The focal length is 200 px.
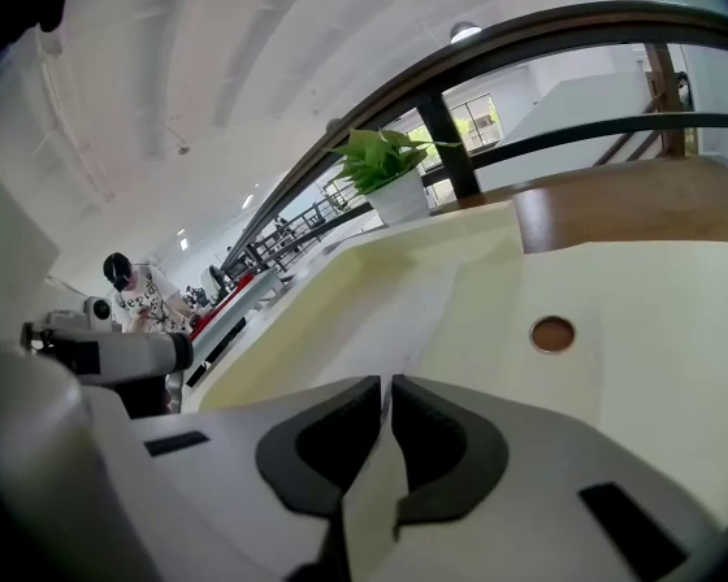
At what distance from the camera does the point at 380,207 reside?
31.2 cm

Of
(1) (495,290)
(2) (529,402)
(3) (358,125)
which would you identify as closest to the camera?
(2) (529,402)

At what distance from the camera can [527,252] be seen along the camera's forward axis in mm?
143

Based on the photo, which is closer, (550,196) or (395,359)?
(395,359)

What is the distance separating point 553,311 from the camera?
0.09 meters

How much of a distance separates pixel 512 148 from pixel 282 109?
5.47 m

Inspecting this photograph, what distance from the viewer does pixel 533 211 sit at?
0.603ft

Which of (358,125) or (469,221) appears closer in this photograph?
(469,221)

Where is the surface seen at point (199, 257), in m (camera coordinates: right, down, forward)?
(-3.772, -0.705, 3.797)

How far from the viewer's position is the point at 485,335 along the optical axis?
4.54 inches

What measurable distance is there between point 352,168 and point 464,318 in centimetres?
30.8

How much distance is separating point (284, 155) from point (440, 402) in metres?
5.48

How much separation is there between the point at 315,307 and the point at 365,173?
0.716 feet

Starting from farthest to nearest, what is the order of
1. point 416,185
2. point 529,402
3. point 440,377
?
point 416,185 > point 440,377 > point 529,402

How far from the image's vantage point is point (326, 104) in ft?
12.16

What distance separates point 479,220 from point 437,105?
342 millimetres

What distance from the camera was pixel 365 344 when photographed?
0.18 metres

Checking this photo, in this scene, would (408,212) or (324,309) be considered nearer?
(324,309)

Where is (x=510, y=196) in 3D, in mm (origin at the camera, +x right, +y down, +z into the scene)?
(233, -151, 245)

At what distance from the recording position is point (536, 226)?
6.35 inches

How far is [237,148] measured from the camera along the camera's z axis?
333.6 centimetres

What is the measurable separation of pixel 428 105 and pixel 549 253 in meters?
0.38

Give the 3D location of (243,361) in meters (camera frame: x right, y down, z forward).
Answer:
(-0.120, 0.071, 0.177)
